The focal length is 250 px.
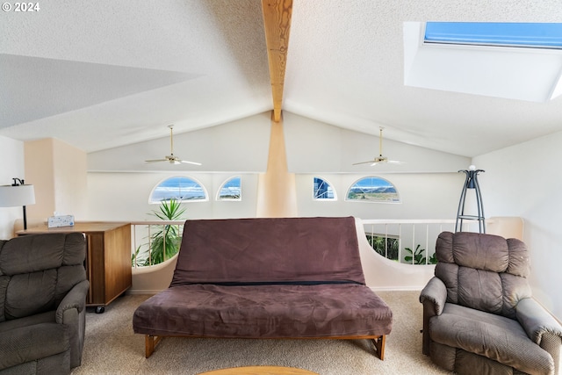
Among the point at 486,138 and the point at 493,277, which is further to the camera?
the point at 486,138

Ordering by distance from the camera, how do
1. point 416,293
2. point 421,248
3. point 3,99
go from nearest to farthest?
1. point 3,99
2. point 416,293
3. point 421,248

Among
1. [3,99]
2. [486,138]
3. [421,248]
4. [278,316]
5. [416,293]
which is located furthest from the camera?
[421,248]

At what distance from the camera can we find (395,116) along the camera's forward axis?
3.83m

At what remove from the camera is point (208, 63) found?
256cm

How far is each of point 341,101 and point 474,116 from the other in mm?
1688

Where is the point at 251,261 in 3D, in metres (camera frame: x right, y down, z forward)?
(-0.29, 0.72, 2.41)

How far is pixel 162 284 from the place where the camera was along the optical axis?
3.03 m

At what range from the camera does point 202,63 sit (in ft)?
8.27

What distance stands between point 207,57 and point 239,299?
7.43ft

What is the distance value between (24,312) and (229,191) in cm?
641

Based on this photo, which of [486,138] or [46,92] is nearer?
[46,92]

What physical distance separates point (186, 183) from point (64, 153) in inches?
156

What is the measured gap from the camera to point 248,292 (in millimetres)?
2105

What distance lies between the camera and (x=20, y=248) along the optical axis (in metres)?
2.01

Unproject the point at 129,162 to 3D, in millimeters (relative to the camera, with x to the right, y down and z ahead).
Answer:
(-3298, -535, 5359)

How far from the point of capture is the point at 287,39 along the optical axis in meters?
1.89

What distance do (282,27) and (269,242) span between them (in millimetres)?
1854

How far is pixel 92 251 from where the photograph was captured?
99.3 inches

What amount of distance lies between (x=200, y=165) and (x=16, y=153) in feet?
9.45

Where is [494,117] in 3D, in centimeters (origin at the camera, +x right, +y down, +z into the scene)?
(242, -79, 278)

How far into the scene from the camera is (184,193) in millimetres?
7707

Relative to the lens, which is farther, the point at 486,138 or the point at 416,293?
the point at 486,138
